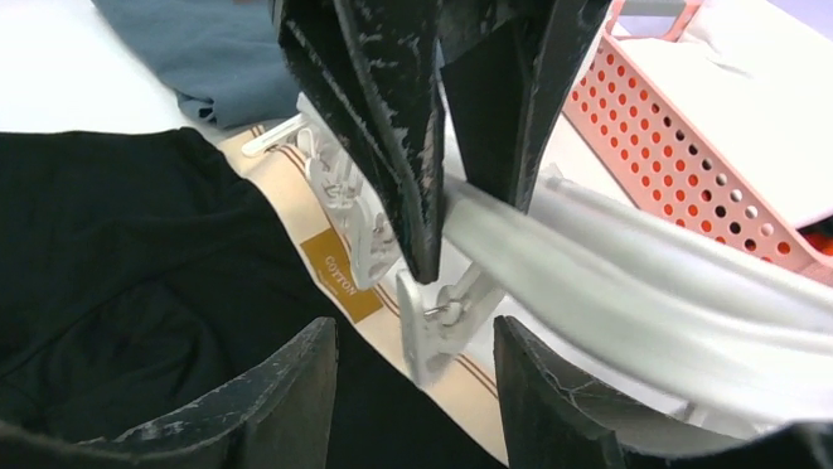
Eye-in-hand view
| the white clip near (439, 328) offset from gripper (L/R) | right: 0.3 in |
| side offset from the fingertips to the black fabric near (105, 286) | left: 6.2 in |
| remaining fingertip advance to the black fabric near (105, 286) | 3.3 in |
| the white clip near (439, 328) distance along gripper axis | 0.2 in |
